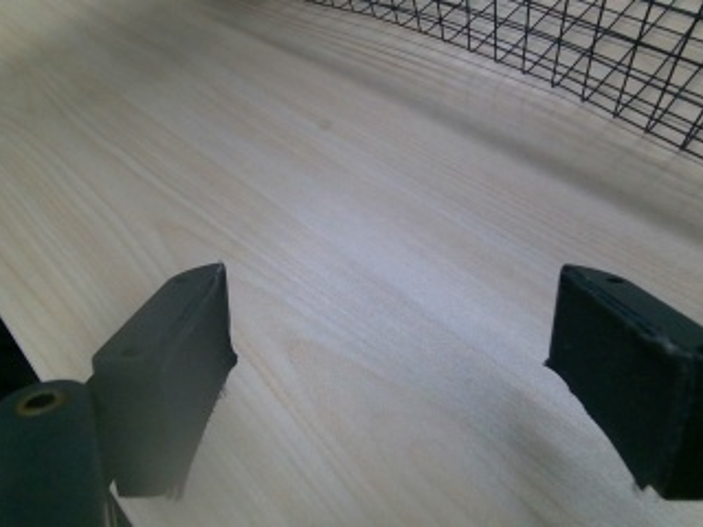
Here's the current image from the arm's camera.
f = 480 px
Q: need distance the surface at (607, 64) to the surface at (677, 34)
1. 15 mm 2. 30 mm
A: 2. 30 mm
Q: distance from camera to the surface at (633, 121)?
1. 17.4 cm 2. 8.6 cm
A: 1. 17.4 cm
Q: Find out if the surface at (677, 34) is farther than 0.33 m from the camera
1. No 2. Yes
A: 1. No
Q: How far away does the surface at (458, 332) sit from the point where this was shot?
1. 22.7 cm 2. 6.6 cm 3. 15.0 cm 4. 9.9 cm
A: 3. 15.0 cm
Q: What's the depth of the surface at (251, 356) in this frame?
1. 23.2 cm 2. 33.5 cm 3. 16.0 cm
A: 3. 16.0 cm
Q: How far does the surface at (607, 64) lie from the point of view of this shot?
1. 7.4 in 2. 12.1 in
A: 1. 7.4 in
